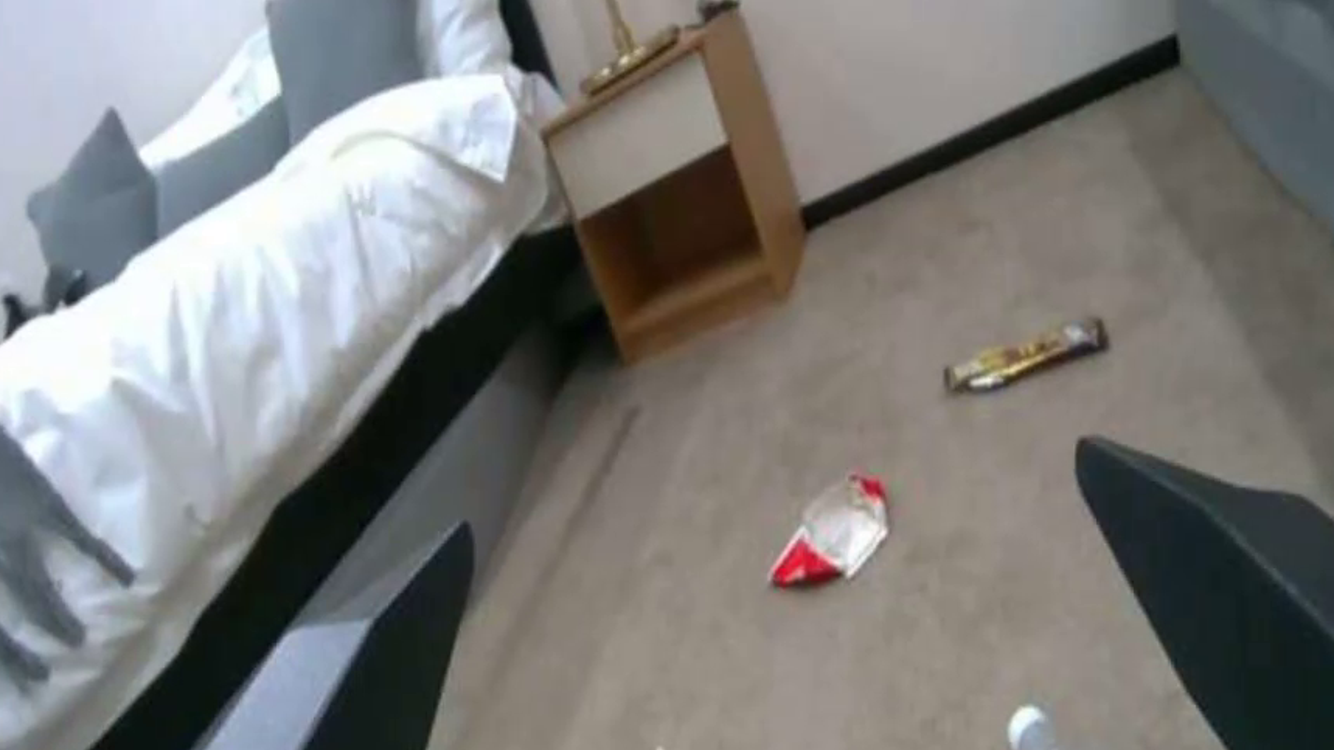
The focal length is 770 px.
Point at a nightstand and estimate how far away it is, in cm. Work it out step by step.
Pixel: (685, 275)
Opposite edges: (574, 222), (784, 153)
Size in pixels = sqrt((784 - 574)**2 + (222 - 153)**2) = 221 px
True size ~ 47.7 cm
Distance = focal length * true size / size in pixels = 770 * 47.7 / 221 = 166.2 cm
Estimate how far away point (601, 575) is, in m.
1.114
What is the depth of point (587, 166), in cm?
158.6
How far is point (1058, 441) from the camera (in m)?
0.863
